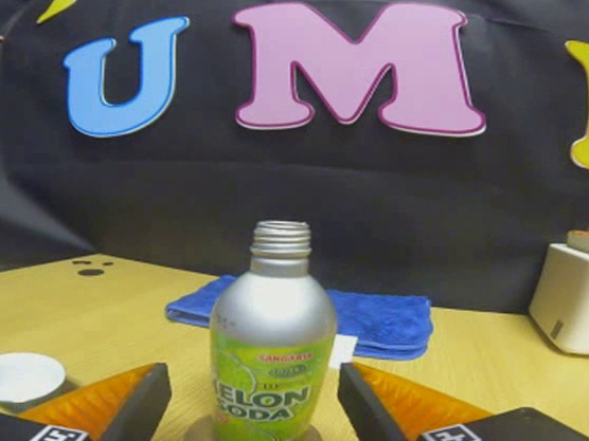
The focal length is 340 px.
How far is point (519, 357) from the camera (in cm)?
29.9
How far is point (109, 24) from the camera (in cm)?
46.3
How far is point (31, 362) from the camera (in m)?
0.243
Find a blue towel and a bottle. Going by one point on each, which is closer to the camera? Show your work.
Blue towel: at (387, 320), depth ~ 38.9 cm
Bottle: at (274, 318), depth ~ 15.1 cm
Compare the depths: 15.1 < 38.9
Closer: bottle
